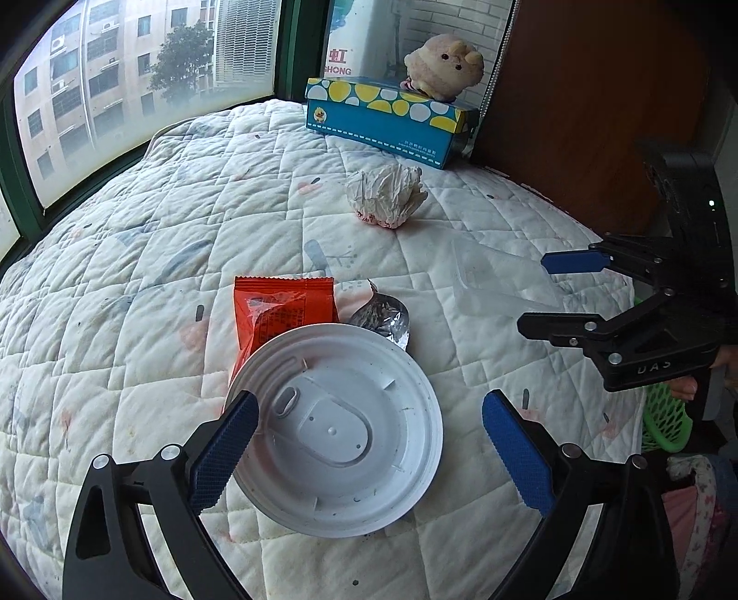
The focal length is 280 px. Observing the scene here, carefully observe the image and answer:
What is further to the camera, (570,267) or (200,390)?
(570,267)

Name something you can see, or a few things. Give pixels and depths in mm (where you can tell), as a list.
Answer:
- orange snack wrapper (276,309): 147 mm
- blue tissue box (388,120): 301 mm
- white round plastic lid (336,429): 121 mm
- green mesh basket (663,425)
- plush toy (446,64)

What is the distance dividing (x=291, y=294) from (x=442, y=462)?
123mm

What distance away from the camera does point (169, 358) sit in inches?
5.60

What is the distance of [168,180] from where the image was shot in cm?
26.0

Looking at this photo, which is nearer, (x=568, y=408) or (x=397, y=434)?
(x=397, y=434)

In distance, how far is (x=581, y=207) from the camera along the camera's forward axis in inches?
12.74

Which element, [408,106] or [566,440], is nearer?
[566,440]

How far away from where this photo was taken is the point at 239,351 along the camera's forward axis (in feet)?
0.504

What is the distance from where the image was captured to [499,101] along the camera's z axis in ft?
0.954

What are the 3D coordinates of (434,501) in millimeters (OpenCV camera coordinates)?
(34, 94, 118)

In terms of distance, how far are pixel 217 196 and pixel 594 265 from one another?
34.9 centimetres

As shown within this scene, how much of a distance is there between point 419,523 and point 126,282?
10.33 inches

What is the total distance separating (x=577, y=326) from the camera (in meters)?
0.122

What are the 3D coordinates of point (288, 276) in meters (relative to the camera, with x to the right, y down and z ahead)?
(-0.056, -0.026, 0.192)

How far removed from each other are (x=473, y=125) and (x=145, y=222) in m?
0.431

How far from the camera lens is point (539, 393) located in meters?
0.160

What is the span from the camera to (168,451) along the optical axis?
0.061 meters
